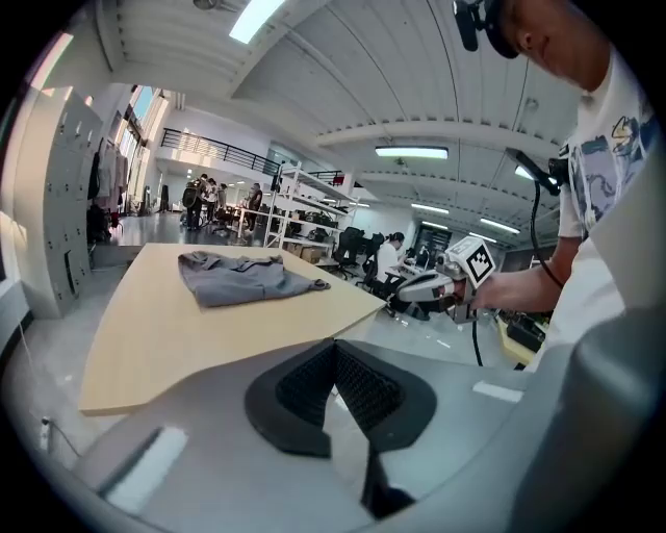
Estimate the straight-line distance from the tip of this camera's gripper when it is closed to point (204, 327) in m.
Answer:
0.362

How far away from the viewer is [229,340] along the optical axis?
0.924ft

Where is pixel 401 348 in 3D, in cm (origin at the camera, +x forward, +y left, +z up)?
(153.6, -77.6, -92.8)

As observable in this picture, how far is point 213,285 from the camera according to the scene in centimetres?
37.5

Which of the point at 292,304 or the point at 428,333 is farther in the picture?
the point at 428,333

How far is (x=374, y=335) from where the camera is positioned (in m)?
1.677

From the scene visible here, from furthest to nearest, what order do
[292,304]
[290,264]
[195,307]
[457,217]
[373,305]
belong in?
[457,217]
[290,264]
[373,305]
[292,304]
[195,307]

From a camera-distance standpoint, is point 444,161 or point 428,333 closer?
point 428,333

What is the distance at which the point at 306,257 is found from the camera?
3.198 metres

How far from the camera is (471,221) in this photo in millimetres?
3966

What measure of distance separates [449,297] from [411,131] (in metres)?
2.515

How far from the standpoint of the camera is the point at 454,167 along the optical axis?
7.516ft

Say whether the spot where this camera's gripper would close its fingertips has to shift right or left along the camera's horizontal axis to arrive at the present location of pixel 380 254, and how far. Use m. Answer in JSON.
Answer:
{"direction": "right", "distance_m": 0.673}

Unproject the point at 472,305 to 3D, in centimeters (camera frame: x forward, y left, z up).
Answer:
(25.4, -29.3, -8.5)

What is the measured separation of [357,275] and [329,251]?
3.152ft

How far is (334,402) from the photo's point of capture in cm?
86.4

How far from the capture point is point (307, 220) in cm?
321.5

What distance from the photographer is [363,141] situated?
252.4 cm

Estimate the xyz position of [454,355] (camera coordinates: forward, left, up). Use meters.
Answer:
(1.497, -1.534, -1.135)

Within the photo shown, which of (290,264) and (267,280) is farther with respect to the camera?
(290,264)

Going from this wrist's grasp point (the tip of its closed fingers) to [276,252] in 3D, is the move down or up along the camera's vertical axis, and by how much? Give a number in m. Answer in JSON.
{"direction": "up", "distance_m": 0.147}

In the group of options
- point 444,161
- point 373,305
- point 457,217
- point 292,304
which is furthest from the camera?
point 457,217

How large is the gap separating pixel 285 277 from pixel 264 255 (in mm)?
431

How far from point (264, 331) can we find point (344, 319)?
267 mm

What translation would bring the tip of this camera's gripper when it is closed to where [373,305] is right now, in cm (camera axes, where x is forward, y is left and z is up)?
(57.4, -18.1, -13.2)

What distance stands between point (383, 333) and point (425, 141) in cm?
297.6

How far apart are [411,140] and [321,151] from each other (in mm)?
1947
